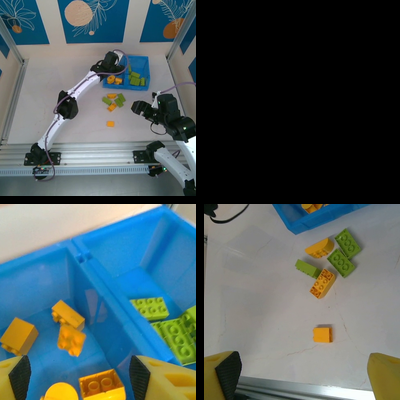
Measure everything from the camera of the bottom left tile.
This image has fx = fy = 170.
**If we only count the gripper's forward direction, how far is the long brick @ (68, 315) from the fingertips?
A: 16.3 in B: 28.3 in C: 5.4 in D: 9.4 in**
C

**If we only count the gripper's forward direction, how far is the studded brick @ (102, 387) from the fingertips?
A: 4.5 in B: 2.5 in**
B

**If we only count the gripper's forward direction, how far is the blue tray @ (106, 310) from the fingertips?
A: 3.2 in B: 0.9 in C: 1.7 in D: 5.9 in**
A

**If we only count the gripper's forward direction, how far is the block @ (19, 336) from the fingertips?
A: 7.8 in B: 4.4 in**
B

